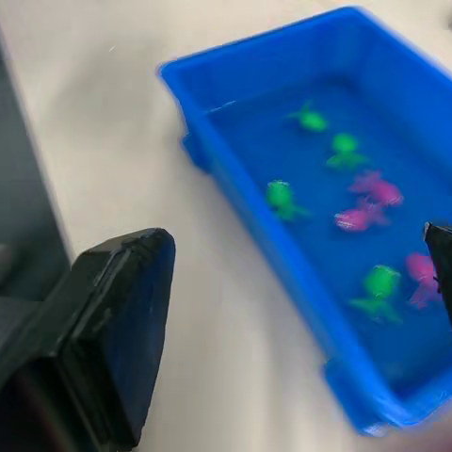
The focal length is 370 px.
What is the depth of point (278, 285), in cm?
25.8
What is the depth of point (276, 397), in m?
0.226
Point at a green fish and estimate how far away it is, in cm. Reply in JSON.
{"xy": [381, 282], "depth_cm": 24.2}
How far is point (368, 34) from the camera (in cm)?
31.8
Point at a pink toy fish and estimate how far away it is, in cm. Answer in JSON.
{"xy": [383, 192], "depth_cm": 28.9}
